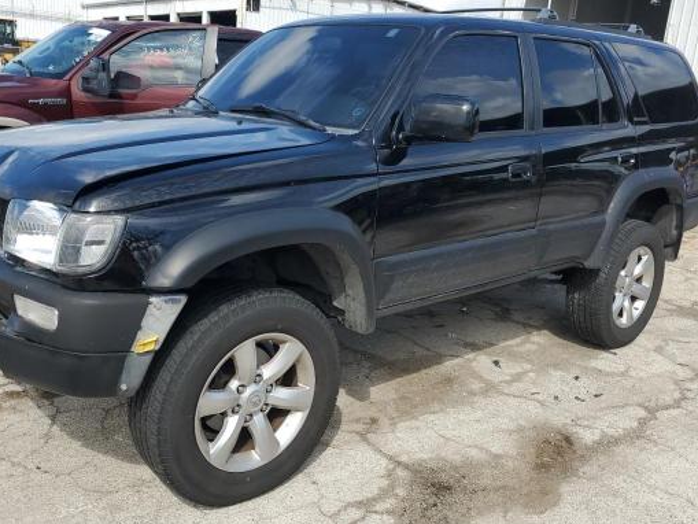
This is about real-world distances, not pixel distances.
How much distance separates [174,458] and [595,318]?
2866 mm

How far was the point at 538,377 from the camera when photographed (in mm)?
4030

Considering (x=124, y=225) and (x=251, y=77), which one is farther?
(x=251, y=77)

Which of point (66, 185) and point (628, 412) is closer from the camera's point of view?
point (66, 185)

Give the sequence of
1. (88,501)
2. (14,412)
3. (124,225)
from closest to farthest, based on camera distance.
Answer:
(124,225) → (88,501) → (14,412)

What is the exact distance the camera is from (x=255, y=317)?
2497 millimetres

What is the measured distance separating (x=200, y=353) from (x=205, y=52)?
17.0 ft

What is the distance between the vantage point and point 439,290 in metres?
3.31

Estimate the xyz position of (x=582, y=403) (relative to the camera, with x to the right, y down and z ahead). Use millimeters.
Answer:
(1248, 760, 3750)

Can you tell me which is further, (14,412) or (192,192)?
(14,412)

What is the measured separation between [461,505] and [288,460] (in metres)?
0.71

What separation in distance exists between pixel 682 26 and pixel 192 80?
1423cm

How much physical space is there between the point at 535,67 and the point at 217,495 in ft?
8.57

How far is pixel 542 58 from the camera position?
3689mm

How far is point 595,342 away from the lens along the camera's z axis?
14.7 ft

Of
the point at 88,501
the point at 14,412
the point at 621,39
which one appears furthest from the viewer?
the point at 621,39

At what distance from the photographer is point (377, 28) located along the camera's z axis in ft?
11.0

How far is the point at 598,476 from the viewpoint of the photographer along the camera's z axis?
3053 millimetres

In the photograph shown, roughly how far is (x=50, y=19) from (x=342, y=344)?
4808 centimetres

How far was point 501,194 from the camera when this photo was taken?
11.3 feet

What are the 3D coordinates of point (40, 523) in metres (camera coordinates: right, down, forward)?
(-1.12, 0.95, 2.48)

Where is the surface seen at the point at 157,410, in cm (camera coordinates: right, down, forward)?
(-66, 51, 236)

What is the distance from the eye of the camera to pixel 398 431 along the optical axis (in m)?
3.31
